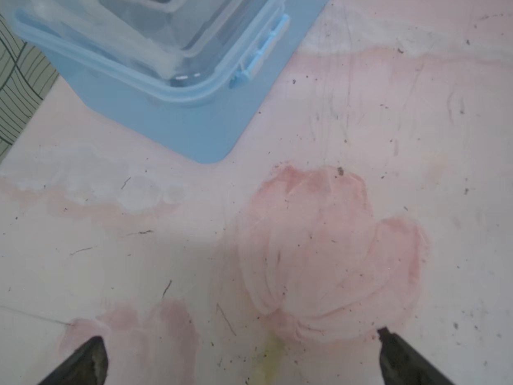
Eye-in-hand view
How far in front of the tool tip does the blue-lidded box at (188, 94) sit along the gripper's axis, ignoring sideways offset?
a. 79 mm
b. 25 mm
c. 45 mm
a
pointing at the blue-lidded box at (188, 94): required horizontal and vertical move
a. 27 mm left, then 68 mm up
b. 27 mm right, then 68 mm down
c. 27 mm left, then 68 mm down
d. 27 mm right, then 68 mm up
a
